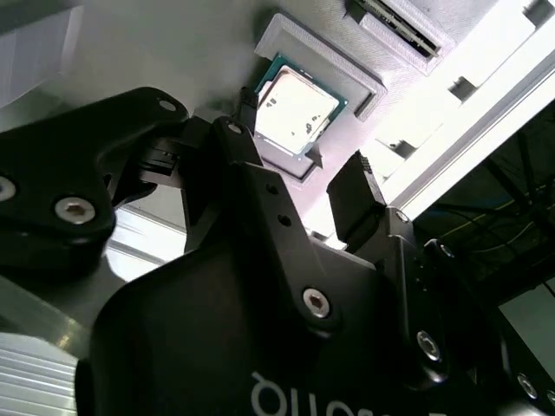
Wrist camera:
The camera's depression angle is 48 deg.
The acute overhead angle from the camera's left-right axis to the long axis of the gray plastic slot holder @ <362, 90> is 32 deg.
